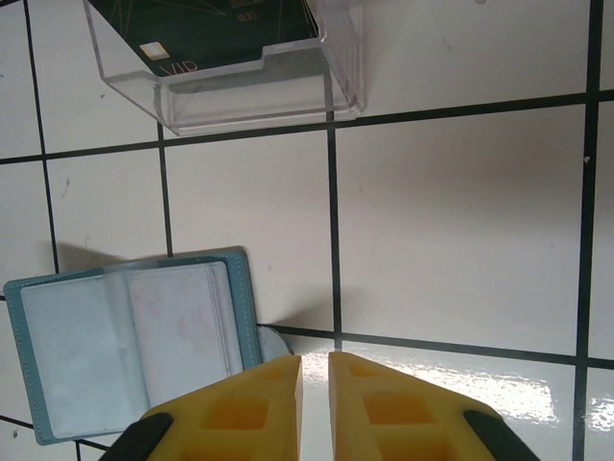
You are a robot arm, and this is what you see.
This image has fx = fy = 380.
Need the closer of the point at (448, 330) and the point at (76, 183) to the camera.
The point at (448, 330).
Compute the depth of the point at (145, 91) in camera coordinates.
16.9cm.
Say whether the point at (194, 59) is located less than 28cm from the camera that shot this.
Yes.
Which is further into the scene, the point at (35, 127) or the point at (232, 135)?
The point at (35, 127).
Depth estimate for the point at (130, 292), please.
22.0cm.
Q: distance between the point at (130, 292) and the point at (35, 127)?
13.3cm.
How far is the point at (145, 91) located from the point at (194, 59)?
2.6cm.
